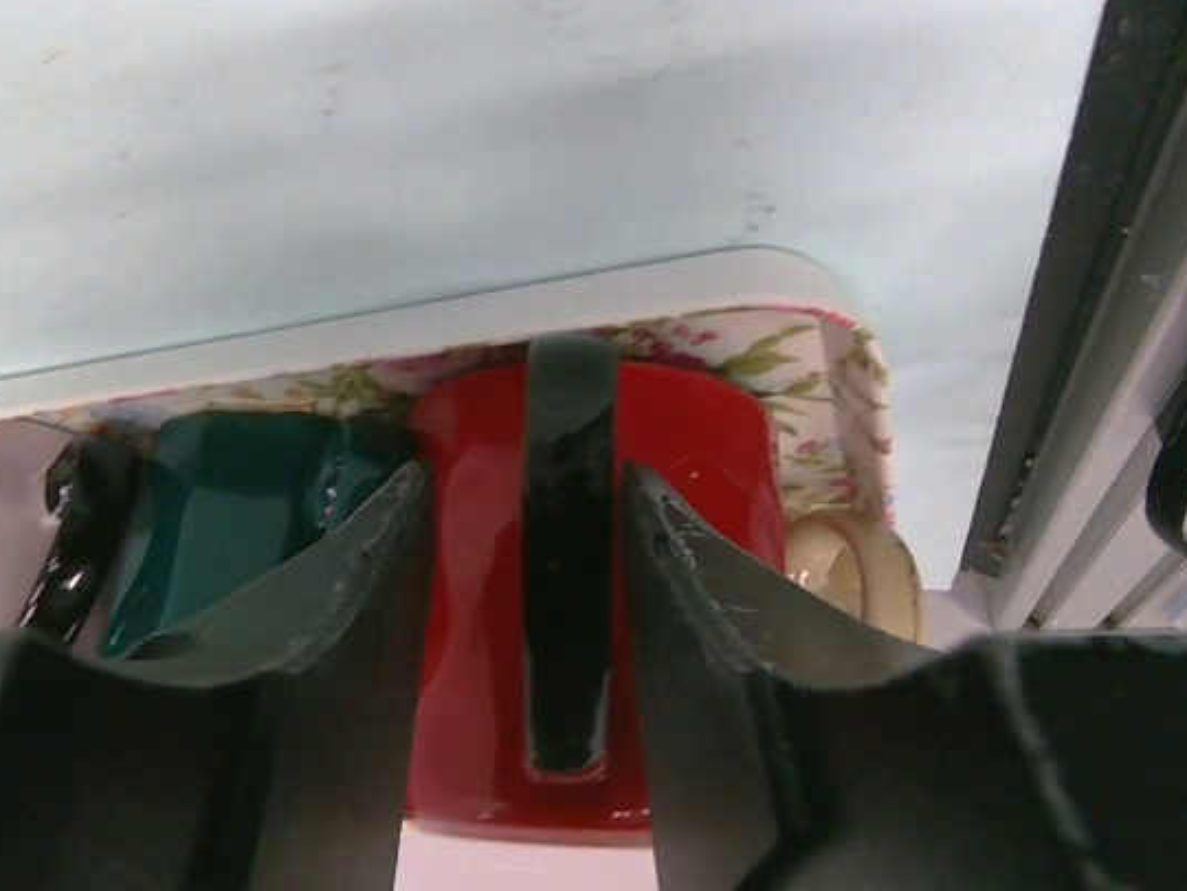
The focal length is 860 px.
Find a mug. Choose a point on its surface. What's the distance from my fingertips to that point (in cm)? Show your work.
Where the fingertips would meet: pixel (526, 472), depth ~ 14.9 cm
Mug: pixel (526, 753), depth ~ 13.9 cm
Forward = object depth - fingertip depth = 13.9 - 14.9 = -1.0 cm
Right of the fingertips ~ 0.0 cm
Down from the fingertips ~ 4.4 cm
Straight-line distance = sqrt(forward**2 + right**2 + down**2) = sqrt((-1.0)**2 + 0.0**2 + 4.4**2) = 4.5 cm
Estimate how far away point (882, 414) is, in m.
0.17
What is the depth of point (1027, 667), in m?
0.03
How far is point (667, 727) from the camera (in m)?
0.09
